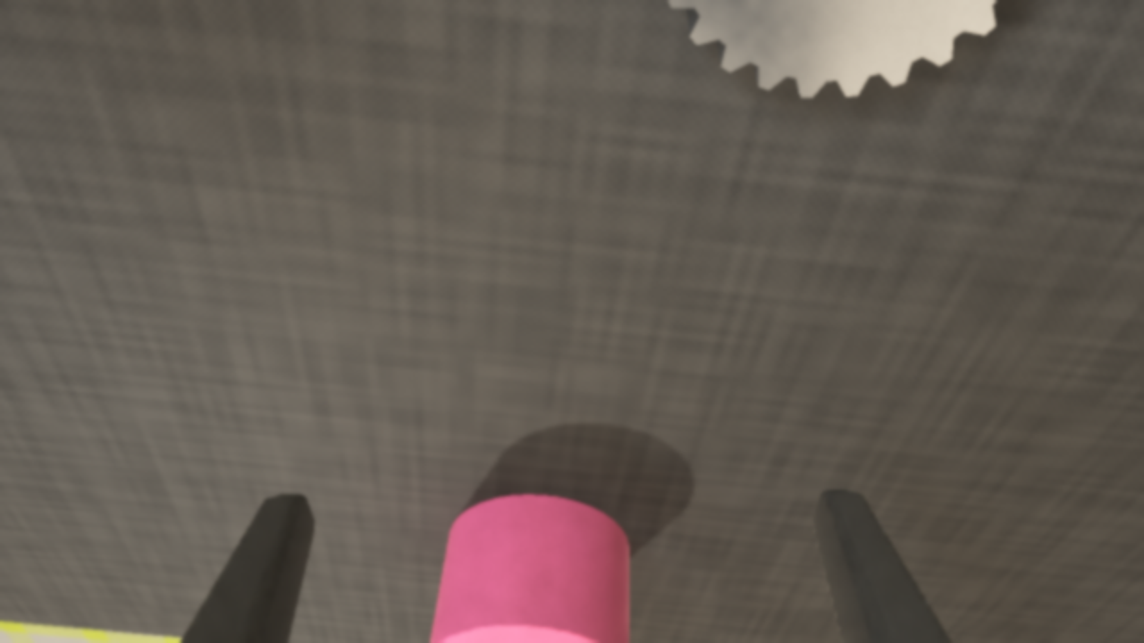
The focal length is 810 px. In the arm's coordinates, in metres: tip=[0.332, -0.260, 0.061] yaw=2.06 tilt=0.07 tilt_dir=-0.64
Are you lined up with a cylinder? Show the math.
Cylinder: at (533, 574)
Where the gripper would land: (580, 254)
Gap right in the image ≈ -0.010 m
Gap up in the image ≈ -0.083 m
Image right, in the arm's axes = (cos(yaw), sin(yaw)) = (cos(2.06), sin(2.06)) = (-0.470, 0.883)
Image up, in the arm's axes = (-sin(yaw), cos(yaw)) = (-0.883, -0.470)
Move = gap right * image right + gap up * image up = -0.010 * (-0.470, 0.883) + (-0.083) * (-0.883, -0.470) = (0.078, 0.030) m
Goal = tip + move = (0.332, -0.260) + (0.078, 0.030) = (0.410, -0.230) m
Distance to move = sqrt(0.078^2 + 0.030^2) = 0.084 m
Lined up (within 0.02 m)? 0.084 >= 0.02, so no
